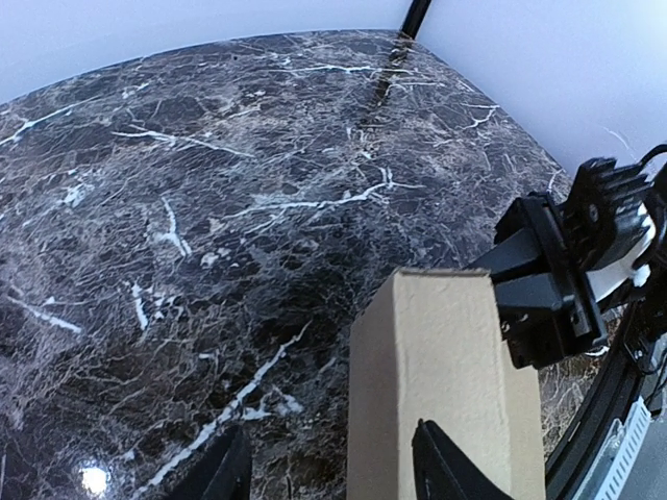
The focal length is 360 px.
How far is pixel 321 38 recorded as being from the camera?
573 millimetres

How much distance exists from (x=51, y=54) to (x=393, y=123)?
50.7cm

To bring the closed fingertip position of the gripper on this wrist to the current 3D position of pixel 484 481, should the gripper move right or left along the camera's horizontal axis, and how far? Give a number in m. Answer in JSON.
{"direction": "right", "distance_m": 0.030}

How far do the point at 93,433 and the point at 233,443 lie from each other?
19.4 centimetres

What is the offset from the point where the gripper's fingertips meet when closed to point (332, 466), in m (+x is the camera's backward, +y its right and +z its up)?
(-0.131, 0.003, -0.099)

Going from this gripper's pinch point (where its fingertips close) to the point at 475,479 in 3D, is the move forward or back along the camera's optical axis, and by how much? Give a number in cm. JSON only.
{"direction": "back", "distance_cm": 3.3}

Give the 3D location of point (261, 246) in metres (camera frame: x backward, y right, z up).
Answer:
(-0.309, -0.055, 0.005)

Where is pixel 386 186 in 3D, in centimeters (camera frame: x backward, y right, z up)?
(-38.8, 6.8, 7.1)

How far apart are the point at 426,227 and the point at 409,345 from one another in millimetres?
250

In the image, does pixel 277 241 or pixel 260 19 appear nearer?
pixel 277 241

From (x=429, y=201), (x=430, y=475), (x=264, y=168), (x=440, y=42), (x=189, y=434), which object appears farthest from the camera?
(x=440, y=42)

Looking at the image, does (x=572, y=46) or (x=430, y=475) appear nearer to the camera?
(x=430, y=475)

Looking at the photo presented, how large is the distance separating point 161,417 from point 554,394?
1.181 feet

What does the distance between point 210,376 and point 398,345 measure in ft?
0.525

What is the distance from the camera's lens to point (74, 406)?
0.647 feet

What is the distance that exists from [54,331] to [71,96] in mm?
326

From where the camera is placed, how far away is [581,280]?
6.44 inches

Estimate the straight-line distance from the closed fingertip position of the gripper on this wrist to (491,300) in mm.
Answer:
102

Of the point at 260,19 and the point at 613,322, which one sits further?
the point at 260,19

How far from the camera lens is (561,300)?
160 millimetres

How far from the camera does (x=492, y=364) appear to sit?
5.39 inches

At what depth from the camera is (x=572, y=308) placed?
0.164m

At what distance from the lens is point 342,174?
381 millimetres

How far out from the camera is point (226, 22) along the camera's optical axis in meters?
0.497

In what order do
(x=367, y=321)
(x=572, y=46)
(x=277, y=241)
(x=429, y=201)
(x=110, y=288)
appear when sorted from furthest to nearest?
(x=572, y=46) > (x=429, y=201) > (x=277, y=241) > (x=110, y=288) > (x=367, y=321)

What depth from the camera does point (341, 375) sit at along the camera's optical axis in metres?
0.264

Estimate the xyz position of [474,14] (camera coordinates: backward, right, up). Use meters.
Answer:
(-0.613, 0.327, 0.518)
